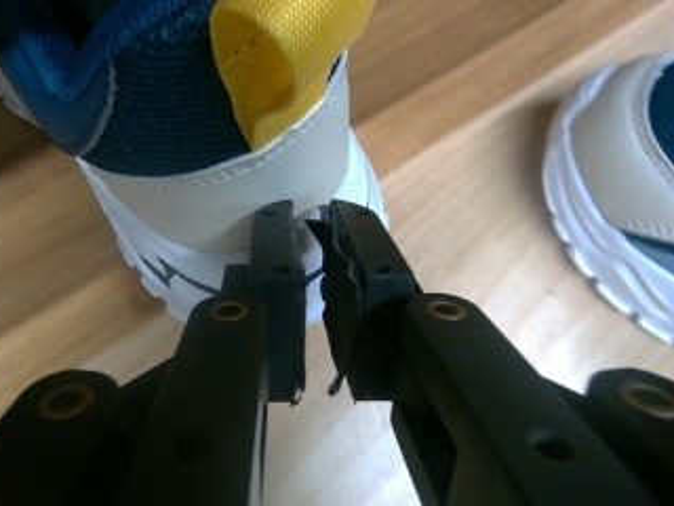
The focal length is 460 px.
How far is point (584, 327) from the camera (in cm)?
16.6
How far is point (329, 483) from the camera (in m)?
0.148
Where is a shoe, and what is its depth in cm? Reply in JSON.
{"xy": [635, 161], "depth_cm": 13.9}
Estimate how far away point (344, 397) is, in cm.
15.6
